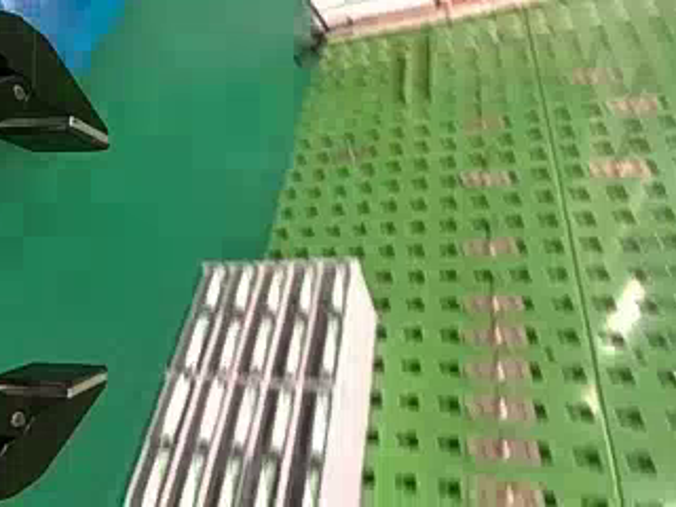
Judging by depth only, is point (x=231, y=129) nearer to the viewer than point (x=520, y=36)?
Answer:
Yes
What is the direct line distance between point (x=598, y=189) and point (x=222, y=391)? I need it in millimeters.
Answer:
~637 mm
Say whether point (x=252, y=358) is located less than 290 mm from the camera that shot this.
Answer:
No
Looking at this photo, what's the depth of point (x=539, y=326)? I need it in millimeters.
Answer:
~629 mm
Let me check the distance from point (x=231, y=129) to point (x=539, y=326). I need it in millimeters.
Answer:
~539 mm
